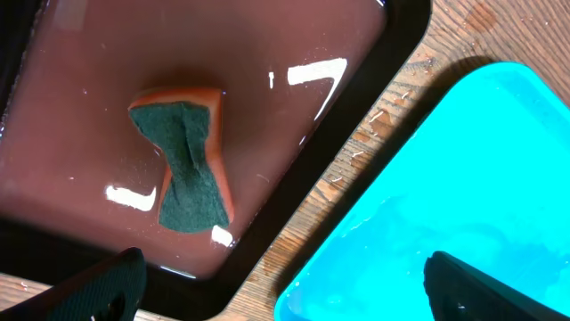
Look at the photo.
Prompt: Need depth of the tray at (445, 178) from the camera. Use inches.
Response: Around 9.7 inches.

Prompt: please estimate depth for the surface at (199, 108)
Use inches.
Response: 6.4 inches from the camera.

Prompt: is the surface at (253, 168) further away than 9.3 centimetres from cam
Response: yes

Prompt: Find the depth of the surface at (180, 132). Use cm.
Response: Roughly 16.6 centimetres from the viewpoint.

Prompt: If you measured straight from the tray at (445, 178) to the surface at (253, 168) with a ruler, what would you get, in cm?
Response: About 16.4 centimetres apart.

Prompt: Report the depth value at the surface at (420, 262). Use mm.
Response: Estimated at 285 millimetres.

